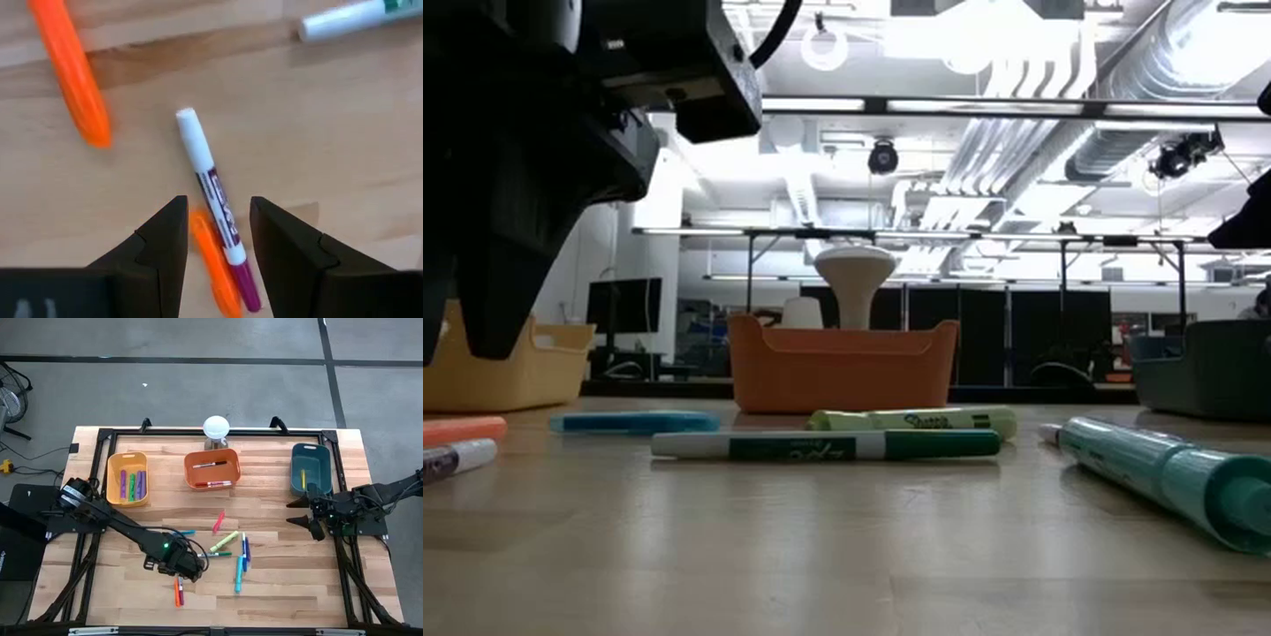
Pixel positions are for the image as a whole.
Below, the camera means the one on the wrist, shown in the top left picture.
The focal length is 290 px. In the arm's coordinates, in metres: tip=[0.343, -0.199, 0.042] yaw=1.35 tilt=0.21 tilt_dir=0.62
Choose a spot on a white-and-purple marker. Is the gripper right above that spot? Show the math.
White-and-purple marker: at (213, 193)
Where the gripper would land: (209, 172)
Gap right in the image ≈ 0.002 m
Gap up in the image ≈ -0.012 m
Image right, in the arm's axes = (cos(yaw), sin(yaw)) = (cos(1.35), sin(1.35)) = (0.219, 0.976)
Image up, in the arm's axes = (-sin(yaw), cos(yaw)) = (-0.976, 0.219)
Move = gap right × image right + gap up × image up = 0.002 × (0.219, 0.976) + (-0.012) × (-0.976, 0.219) = (0.012, -0.001) m
Goal = tip + move = (0.343, -0.199) + (0.012, -0.001) = (0.355, -0.200) m
Length of the move = √(0.012² + (-0.001)²) = 0.012 m
Lined up (within 0.02 m)? 0.012 < 0.02, so yes
